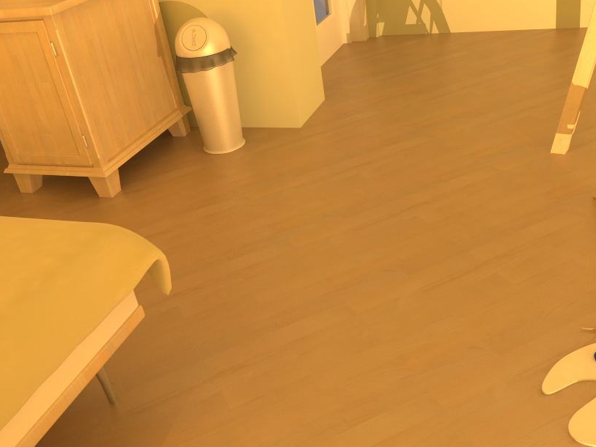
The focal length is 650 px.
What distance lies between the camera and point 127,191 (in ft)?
8.33

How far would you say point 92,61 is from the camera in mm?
2391

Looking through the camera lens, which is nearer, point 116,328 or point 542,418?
point 542,418

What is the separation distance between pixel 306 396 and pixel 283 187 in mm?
1051

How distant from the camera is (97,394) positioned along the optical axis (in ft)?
5.16

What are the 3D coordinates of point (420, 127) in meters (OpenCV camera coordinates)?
(0.50, -0.39, 2.66)

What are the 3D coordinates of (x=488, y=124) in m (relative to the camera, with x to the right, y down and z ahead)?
(0.77, -0.40, 2.60)

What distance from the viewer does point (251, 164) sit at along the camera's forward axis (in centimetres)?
259

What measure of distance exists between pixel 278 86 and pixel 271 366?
153 centimetres

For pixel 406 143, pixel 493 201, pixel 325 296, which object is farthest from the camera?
pixel 406 143

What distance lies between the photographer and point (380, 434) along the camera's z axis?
1342mm

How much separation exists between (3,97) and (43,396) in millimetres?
1556

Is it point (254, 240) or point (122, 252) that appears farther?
point (254, 240)

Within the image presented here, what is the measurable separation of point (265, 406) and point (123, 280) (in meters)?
0.43

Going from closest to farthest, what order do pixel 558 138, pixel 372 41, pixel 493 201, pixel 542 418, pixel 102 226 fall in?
pixel 542 418 < pixel 102 226 < pixel 493 201 < pixel 558 138 < pixel 372 41

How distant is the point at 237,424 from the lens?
4.67 ft

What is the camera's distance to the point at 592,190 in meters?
2.05

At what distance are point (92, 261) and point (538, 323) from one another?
104 centimetres

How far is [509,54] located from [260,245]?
1.97m

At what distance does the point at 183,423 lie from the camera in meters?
1.45

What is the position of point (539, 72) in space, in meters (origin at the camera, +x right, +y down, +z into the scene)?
(1.13, -0.70, 3.02)

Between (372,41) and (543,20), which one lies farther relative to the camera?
(372,41)

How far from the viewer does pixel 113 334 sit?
143 centimetres
